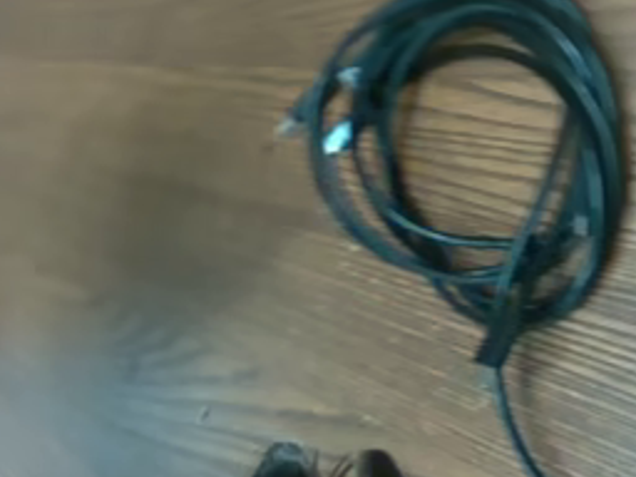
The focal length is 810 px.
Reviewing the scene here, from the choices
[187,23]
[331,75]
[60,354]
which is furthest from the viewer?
[60,354]

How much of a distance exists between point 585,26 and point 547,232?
79 millimetres

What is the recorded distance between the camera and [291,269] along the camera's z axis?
425 millimetres

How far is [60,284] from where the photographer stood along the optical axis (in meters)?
0.62

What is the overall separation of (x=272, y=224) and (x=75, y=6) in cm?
29.0

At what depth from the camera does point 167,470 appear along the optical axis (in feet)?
1.67

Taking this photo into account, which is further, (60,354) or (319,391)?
(60,354)

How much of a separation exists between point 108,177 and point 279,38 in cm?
19.5

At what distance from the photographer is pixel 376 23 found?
364 mm

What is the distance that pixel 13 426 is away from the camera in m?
0.67

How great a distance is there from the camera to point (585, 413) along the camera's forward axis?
30.3cm

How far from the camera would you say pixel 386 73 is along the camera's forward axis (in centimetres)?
35.7

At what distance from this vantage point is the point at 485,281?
328 mm

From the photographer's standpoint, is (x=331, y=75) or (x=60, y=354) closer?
(x=331, y=75)

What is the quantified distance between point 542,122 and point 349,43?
11.5 cm

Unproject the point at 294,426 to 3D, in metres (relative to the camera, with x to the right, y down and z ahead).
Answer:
(-0.011, 0.096, 0.423)

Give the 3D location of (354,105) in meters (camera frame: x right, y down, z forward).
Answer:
(0.017, -0.062, 0.371)

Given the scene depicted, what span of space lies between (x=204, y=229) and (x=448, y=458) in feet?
0.68

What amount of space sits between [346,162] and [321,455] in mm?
146

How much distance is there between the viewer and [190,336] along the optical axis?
49.4 cm

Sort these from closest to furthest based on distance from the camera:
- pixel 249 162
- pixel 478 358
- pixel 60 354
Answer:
1. pixel 478 358
2. pixel 249 162
3. pixel 60 354

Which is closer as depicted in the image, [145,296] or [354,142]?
[354,142]

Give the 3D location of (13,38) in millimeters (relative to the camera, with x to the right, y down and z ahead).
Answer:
(-262, -173, 695)
